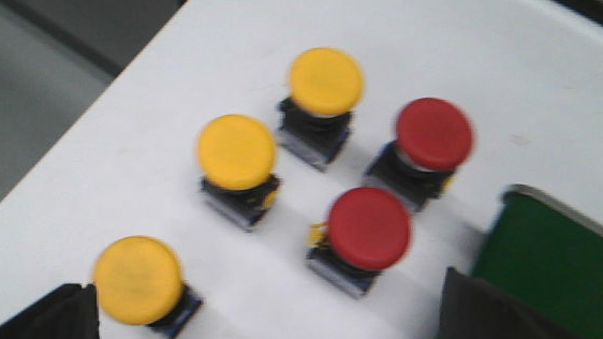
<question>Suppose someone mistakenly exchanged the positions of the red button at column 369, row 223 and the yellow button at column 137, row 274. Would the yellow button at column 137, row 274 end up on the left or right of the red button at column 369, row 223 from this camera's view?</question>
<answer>right</answer>
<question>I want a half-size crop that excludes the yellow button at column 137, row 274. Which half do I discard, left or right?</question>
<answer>left</answer>
